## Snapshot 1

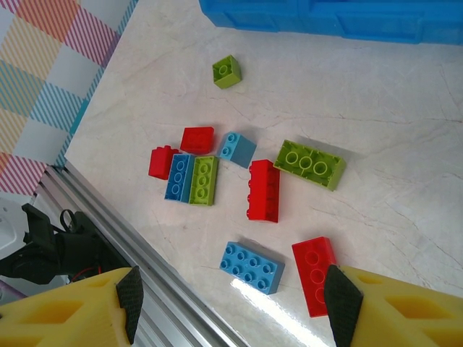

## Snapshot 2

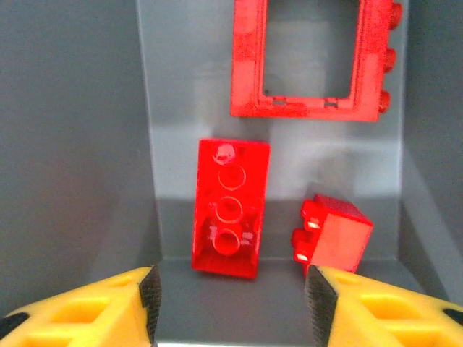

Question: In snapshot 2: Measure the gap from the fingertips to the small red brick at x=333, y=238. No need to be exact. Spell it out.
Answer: Five centimetres

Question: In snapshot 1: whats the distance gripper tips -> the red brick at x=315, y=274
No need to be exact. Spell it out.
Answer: Nineteen centimetres

